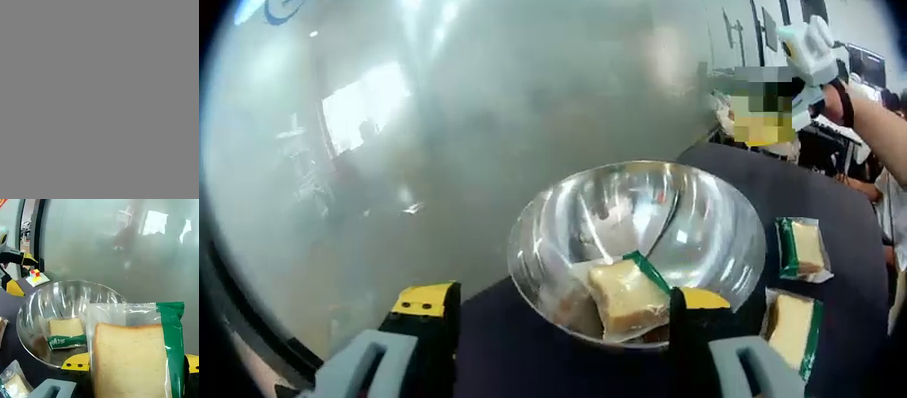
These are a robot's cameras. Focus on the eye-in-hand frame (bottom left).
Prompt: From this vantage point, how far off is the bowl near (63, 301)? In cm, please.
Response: Approx. 34.1 cm

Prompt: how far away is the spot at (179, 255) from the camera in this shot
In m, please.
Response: Approx. 0.231 m

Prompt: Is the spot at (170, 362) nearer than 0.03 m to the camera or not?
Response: No

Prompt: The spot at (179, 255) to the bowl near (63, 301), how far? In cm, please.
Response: Approx. 32.6 cm

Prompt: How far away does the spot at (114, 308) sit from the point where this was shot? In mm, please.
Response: Approx. 97 mm

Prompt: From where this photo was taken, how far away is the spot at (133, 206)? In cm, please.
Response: Approx. 25.6 cm

